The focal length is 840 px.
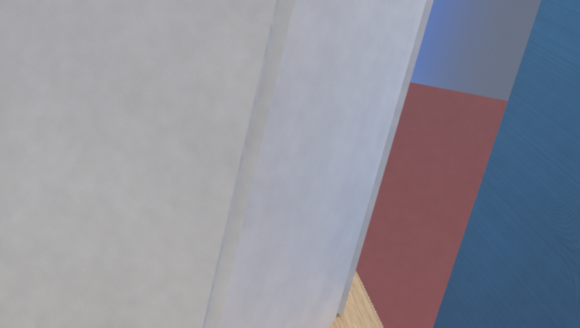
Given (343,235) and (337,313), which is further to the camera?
(337,313)

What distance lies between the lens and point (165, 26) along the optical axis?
0.397 m

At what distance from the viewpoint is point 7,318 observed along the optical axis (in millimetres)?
476

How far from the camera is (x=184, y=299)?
0.429 meters

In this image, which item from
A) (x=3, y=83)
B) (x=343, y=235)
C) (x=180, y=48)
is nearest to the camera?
(x=180, y=48)

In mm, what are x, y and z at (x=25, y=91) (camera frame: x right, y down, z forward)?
(-137, -37, 434)

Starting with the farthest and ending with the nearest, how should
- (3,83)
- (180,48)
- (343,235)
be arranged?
(343,235), (3,83), (180,48)

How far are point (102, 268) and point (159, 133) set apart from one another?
8.5cm

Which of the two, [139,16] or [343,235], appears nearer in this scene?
[139,16]

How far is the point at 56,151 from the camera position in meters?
0.436

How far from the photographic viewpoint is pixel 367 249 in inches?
112.43

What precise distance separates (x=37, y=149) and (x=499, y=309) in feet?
2.567

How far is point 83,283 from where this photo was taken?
17.72 inches

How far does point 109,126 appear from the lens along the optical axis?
42.1 cm

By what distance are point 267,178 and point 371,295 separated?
85.26 inches

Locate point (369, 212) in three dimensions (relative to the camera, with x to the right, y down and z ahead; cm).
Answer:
(6.8, 4.1, 71.9)

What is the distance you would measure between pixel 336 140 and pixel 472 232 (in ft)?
2.311

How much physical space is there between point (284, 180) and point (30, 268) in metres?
0.148

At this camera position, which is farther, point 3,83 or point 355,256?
point 355,256

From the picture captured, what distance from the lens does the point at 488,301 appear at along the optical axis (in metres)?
1.116

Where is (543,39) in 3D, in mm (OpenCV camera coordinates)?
(327, -161, 1083)

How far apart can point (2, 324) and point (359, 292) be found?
1.322ft

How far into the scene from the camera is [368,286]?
2590 millimetres
